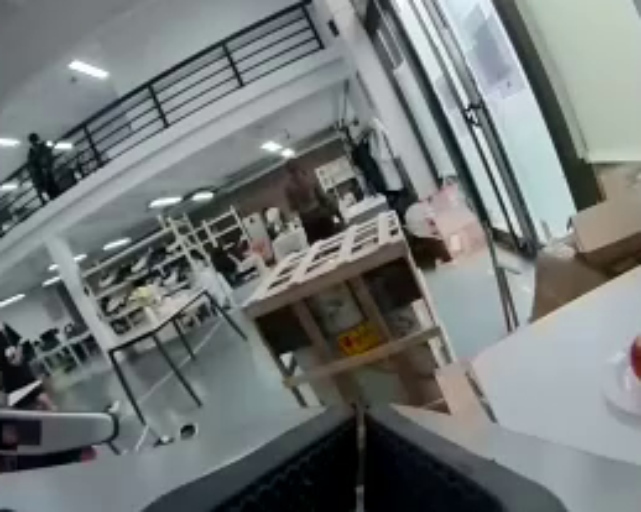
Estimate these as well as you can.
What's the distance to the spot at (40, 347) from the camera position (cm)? It's about 528.0 centimetres away.
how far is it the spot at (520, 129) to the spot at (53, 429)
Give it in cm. It's about 218.1 centimetres.
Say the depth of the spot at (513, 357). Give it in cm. About 59.0 centimetres from the camera.
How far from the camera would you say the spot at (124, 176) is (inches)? Approximately 184.7 inches.
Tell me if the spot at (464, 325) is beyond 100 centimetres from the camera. Yes.
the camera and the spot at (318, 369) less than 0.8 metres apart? No.
